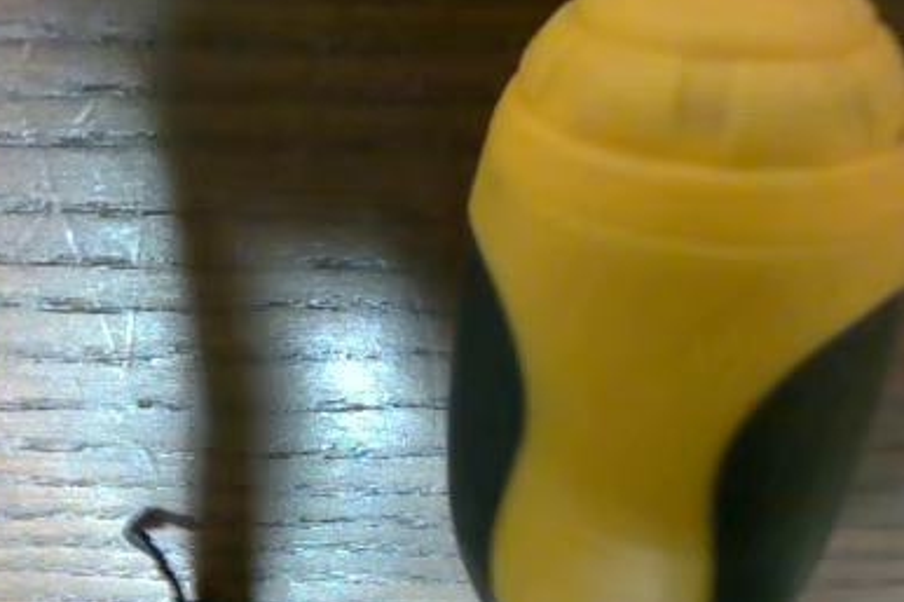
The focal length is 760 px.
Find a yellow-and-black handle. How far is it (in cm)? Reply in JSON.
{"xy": [703, 167], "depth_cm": 5.1}
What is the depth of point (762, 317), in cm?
5.3
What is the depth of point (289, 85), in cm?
6.0
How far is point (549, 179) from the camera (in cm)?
5.3
